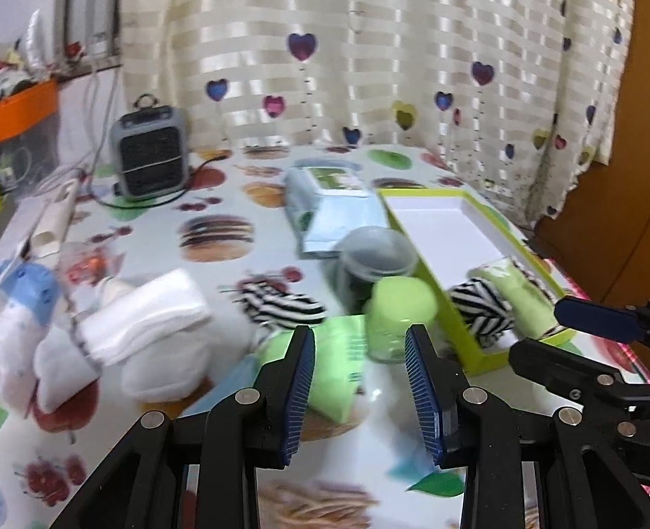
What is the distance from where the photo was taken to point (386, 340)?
23.8cm

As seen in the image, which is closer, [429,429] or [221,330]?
[429,429]

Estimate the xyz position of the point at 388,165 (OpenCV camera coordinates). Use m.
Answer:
(0.120, -0.192, 0.596)

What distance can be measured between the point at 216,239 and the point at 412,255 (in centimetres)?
23.1

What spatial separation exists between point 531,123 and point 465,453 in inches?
39.00

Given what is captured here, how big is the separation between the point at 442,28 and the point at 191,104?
0.547m

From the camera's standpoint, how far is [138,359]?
0.198 m

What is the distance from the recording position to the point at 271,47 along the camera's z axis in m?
0.539

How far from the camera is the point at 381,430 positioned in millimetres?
216

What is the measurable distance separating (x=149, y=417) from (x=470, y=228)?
46.3 cm

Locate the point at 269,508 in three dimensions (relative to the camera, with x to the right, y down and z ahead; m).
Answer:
(-0.040, 0.159, 0.165)

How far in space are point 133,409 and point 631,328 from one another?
13.35 inches

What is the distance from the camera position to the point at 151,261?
1.104 feet

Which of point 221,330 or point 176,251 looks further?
point 176,251

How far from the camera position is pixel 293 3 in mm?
483

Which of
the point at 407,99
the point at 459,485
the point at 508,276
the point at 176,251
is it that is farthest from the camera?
the point at 407,99

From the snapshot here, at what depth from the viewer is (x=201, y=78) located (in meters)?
0.520

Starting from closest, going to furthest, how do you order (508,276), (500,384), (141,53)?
(500,384), (508,276), (141,53)

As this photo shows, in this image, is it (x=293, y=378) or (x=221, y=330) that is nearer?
(x=293, y=378)

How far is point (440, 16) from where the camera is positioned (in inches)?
19.71

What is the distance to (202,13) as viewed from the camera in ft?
1.422

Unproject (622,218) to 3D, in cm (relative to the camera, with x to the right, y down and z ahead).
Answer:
(91.4, -13.5, 67.6)

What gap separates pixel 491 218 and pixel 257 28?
0.550 m
